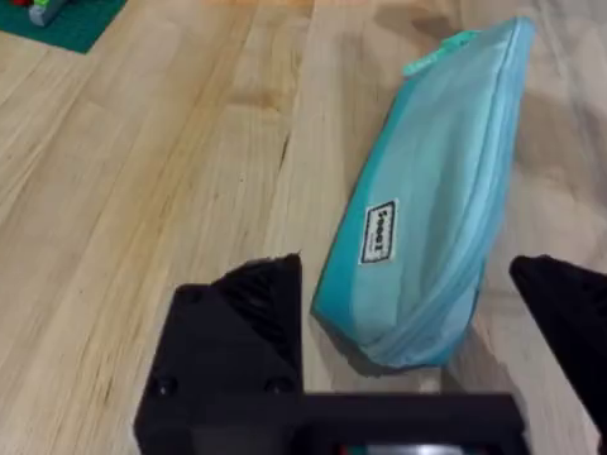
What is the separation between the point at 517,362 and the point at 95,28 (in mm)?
353

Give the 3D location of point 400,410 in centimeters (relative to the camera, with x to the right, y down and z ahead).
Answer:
(1.9, 3.5, 8.9)

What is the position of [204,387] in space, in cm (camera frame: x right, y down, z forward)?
(-2.2, 3.6, 10.3)

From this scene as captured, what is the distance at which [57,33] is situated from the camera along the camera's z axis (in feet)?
1.058

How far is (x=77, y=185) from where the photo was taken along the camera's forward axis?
26.2 centimetres

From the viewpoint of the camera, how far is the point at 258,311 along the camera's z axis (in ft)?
0.424

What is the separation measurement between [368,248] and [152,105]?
0.584 feet

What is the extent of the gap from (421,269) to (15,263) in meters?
0.198

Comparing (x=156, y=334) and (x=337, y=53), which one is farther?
(x=337, y=53)

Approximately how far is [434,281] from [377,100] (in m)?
0.201

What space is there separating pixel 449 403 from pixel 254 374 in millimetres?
43

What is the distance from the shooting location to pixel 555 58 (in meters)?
0.424

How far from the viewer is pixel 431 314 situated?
0.186 m

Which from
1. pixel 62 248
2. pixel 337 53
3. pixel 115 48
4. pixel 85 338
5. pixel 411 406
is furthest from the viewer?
pixel 337 53

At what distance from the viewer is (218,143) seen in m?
0.297

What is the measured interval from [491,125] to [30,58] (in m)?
0.292

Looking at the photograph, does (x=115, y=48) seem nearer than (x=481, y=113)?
No

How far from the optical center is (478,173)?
19.1 cm

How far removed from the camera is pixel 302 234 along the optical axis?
0.271 meters

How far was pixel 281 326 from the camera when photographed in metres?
0.125

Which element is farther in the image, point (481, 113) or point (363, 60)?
point (363, 60)

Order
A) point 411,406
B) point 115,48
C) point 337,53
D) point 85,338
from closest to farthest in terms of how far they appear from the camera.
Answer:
point 411,406
point 85,338
point 115,48
point 337,53

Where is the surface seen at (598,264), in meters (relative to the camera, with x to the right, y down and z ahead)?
(0.192, 0.024, 0.299)
